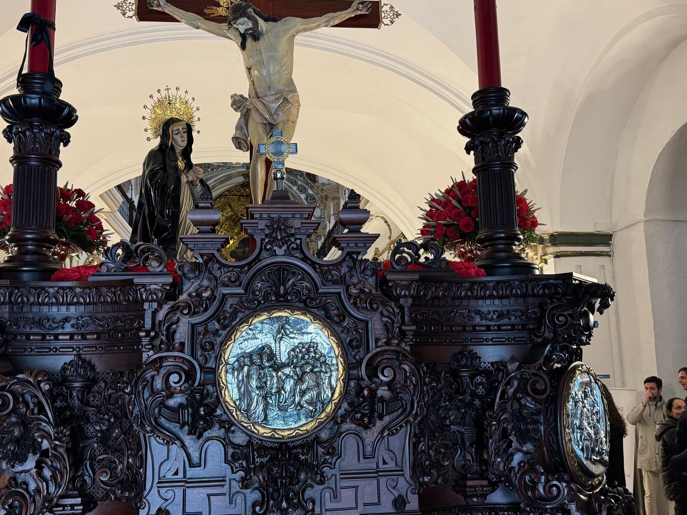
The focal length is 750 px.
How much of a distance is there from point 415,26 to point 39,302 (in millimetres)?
6127

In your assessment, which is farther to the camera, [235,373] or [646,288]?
[646,288]

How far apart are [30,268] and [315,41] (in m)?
6.43

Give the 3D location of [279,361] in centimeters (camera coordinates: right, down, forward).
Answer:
(-17, 28, 203)

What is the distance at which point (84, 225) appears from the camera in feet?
9.78

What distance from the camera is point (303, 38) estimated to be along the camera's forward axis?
8.05 meters

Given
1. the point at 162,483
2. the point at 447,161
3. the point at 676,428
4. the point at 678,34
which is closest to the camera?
the point at 162,483

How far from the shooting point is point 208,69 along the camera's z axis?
30.1ft

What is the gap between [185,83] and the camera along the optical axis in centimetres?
943

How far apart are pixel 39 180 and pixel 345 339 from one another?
3.45 ft

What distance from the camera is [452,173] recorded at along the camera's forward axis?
10555mm

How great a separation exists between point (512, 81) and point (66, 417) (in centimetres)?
635

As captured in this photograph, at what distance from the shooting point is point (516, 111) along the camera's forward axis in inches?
97.3

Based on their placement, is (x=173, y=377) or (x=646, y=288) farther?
(x=646, y=288)

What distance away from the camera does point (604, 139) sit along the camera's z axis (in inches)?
307

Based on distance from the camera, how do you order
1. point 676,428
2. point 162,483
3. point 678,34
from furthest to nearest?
point 678,34
point 676,428
point 162,483

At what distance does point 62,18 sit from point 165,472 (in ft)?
21.0

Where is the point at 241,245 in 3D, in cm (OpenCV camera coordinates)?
(-46, -5, 336)

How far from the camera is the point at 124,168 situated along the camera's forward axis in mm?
11184

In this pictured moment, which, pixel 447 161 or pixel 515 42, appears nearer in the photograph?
pixel 515 42

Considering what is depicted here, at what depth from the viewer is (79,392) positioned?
2.07m

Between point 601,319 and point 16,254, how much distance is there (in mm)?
6755

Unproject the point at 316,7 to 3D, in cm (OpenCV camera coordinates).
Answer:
(-14, -130, 387)
